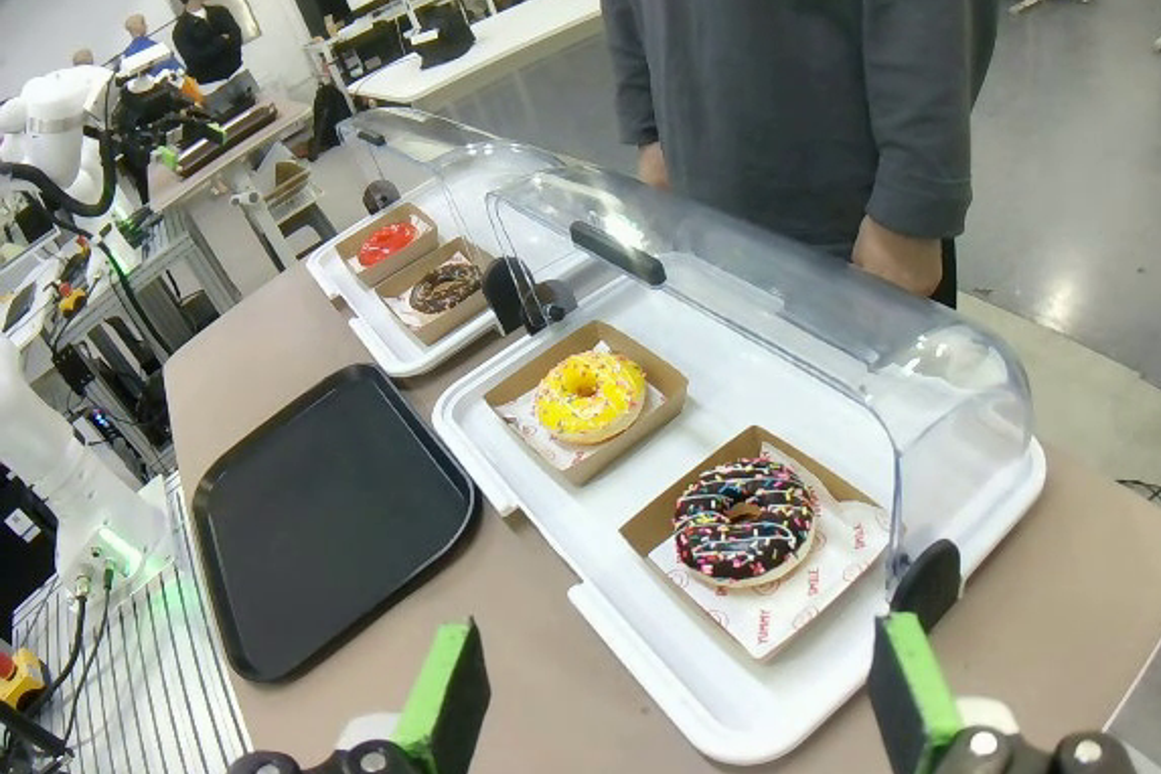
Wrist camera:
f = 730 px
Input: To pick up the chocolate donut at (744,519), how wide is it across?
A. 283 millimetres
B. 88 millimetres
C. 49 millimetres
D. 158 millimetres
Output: B. 88 millimetres
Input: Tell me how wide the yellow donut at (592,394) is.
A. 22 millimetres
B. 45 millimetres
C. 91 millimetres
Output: C. 91 millimetres
